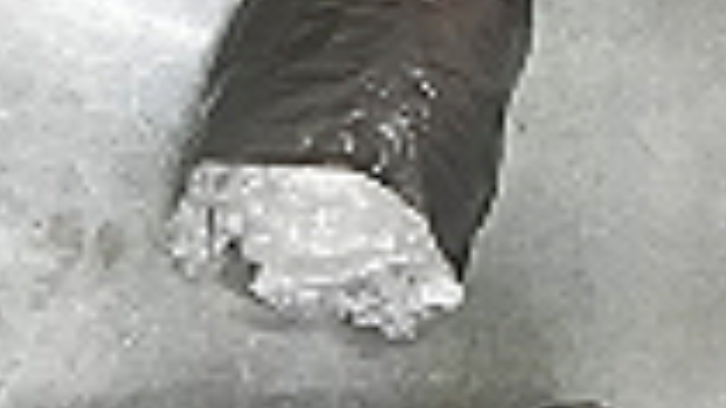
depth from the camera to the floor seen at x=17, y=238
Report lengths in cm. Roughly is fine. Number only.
56
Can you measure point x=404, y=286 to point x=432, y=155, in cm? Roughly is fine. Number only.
20
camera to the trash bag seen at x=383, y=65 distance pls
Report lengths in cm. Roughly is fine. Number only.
46
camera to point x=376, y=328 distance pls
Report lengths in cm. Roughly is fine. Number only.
71
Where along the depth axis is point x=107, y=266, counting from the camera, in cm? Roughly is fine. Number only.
59
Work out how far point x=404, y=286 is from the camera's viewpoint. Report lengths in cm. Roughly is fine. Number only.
62
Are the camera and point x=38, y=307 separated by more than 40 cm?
Yes.
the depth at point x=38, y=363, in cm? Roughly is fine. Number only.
56
